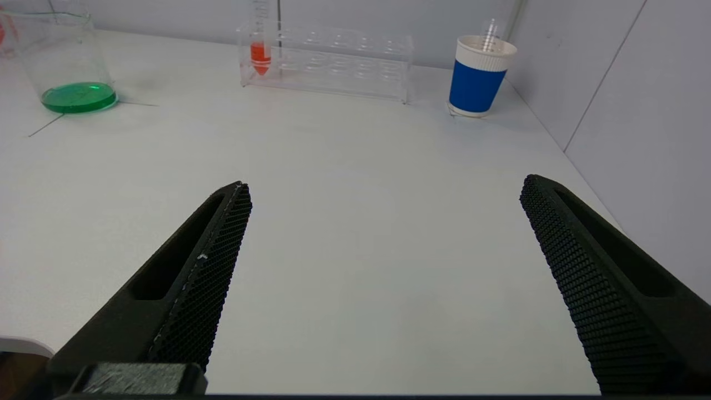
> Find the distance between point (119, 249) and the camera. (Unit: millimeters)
265
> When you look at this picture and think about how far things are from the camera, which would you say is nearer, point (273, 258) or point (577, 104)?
point (273, 258)
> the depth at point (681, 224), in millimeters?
288
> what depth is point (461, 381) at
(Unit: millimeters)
213
